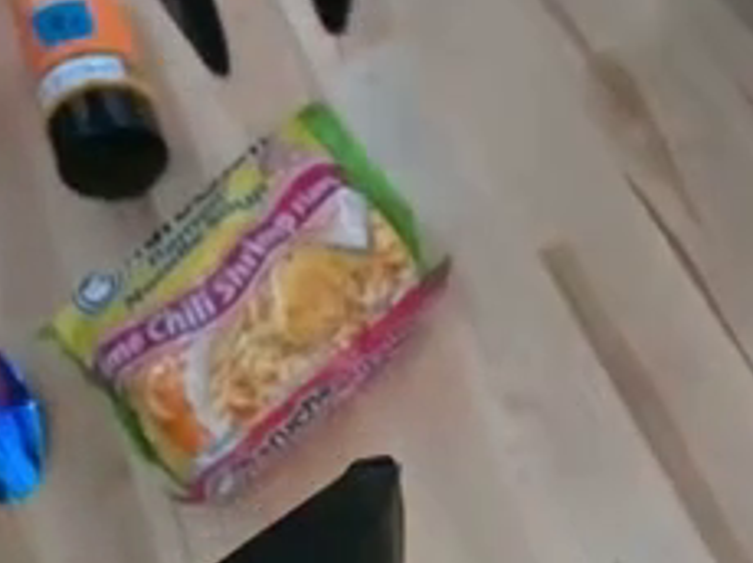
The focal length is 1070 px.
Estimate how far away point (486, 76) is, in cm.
44.0
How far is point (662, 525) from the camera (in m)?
0.36
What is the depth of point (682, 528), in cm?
35.7
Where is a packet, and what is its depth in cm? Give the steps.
Position in the image: (257, 309)
Edges: (119, 416), (397, 197)
Span in pixels = sqrt((397 - 119)^2 + (416 - 197)^2) = 354 px
Real span: about 12.7 cm
Depth = focal length * real span / span in pixels = 1070 * 12.7 / 354 = 38.4 cm
